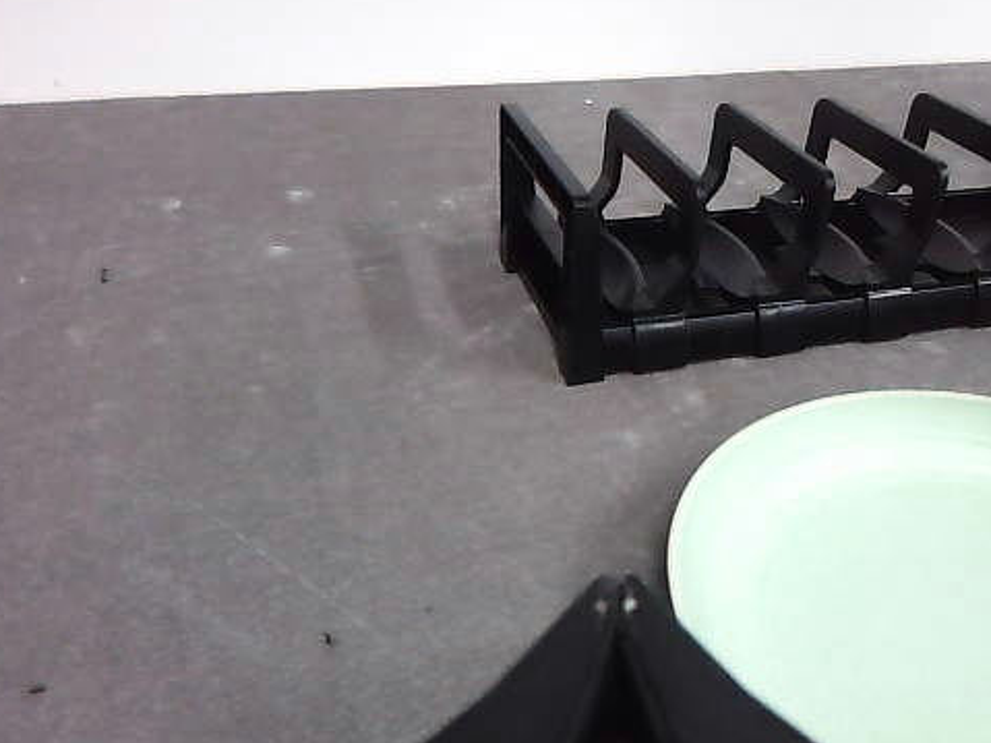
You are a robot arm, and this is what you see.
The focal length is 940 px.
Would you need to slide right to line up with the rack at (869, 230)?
Yes
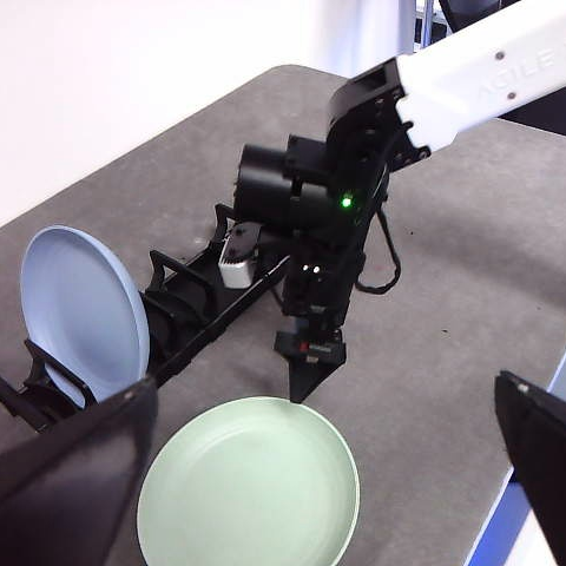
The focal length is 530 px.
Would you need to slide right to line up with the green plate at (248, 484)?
No
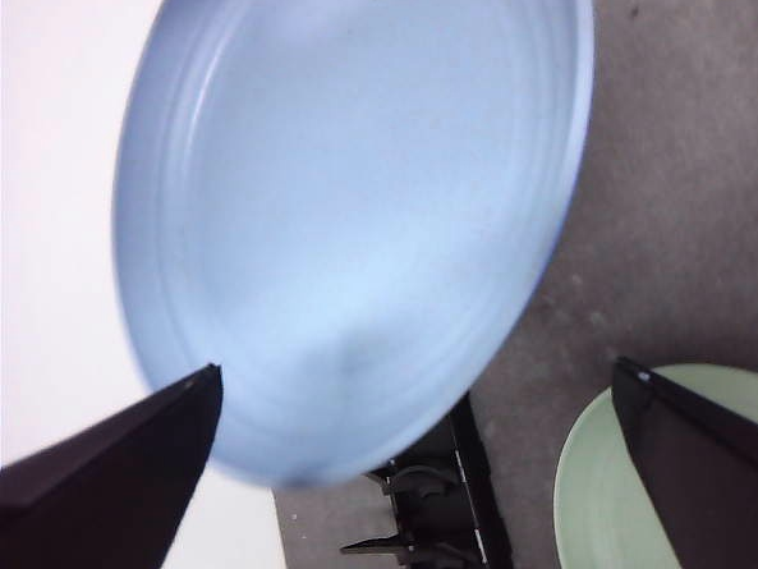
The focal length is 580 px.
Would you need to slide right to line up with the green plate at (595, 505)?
Yes
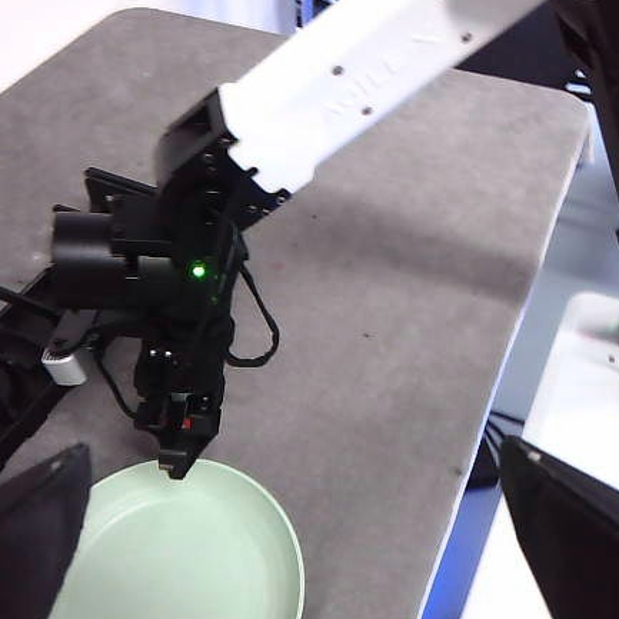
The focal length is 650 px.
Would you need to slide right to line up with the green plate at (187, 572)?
No
